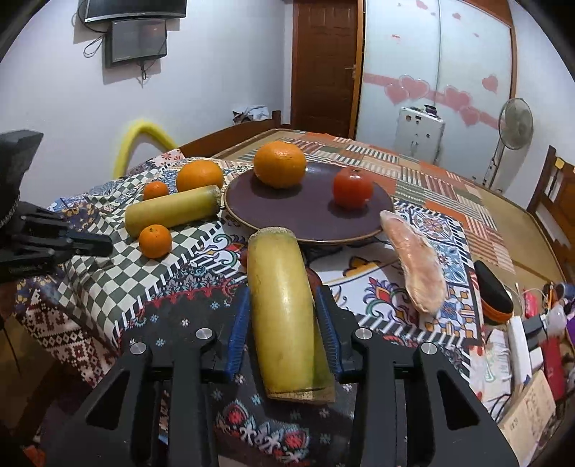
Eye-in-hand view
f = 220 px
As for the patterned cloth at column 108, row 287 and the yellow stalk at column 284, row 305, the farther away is the patterned cloth.
